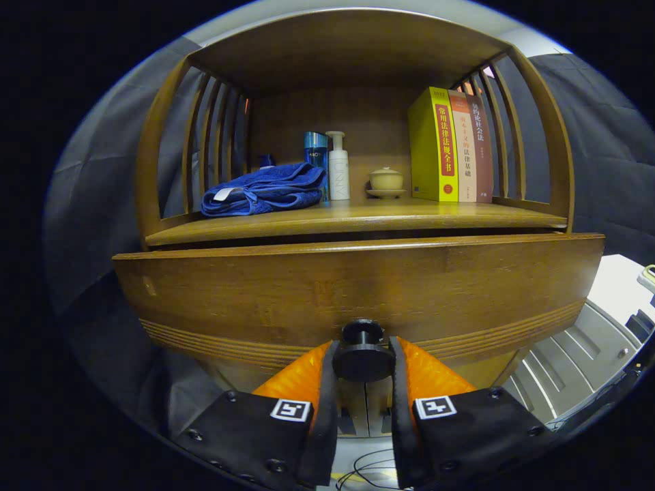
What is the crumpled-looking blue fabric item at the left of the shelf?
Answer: A folded towel
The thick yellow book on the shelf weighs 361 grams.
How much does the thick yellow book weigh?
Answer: 361 grams
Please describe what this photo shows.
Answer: A gripper with orange and black fingers is in front of a wooden cabinet that has a drawer with a dark knob. On the open shelf above are a blue towel, some bottles, a small lidded pot and a few thick books. Dark grey cloth hangs on both sides.
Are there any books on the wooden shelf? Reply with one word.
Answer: Yes
Find the depth of the white pump bottle at (338, 168). Answer in mm. Digits only.
Answer: 507
